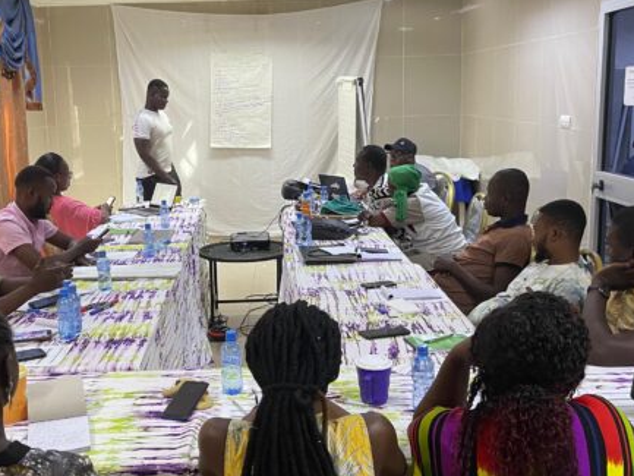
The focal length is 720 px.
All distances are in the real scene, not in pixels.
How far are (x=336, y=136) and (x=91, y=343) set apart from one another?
18.9ft

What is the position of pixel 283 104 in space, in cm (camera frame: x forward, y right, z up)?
(782, -37, 144)

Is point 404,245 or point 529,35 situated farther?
point 529,35

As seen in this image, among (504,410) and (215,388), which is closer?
(504,410)

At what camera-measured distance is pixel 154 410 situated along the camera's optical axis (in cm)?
179

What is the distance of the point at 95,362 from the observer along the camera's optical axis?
2211 millimetres

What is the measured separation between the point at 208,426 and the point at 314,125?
6698 mm

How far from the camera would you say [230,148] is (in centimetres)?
791

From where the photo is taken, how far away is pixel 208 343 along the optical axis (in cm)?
451

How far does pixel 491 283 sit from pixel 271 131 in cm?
489

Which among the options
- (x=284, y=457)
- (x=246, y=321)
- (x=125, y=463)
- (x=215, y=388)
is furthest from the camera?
(x=246, y=321)

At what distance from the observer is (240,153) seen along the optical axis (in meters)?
7.92

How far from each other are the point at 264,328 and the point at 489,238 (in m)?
2.29

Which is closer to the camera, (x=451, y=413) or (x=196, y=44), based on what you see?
(x=451, y=413)

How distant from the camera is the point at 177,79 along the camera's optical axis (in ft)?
25.3

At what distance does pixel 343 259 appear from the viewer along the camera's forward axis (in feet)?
11.7

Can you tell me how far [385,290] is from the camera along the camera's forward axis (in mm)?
3036

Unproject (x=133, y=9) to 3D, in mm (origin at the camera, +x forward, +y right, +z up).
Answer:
(7521, -1938, 2418)

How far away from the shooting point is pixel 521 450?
4.07 ft

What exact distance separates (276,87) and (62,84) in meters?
2.32

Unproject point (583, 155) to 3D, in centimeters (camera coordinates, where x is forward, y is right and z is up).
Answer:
(460, 164, 51)

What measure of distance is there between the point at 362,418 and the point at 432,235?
301cm

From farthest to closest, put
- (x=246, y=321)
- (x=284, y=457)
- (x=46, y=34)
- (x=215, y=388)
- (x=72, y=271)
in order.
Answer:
1. (x=46, y=34)
2. (x=246, y=321)
3. (x=72, y=271)
4. (x=215, y=388)
5. (x=284, y=457)
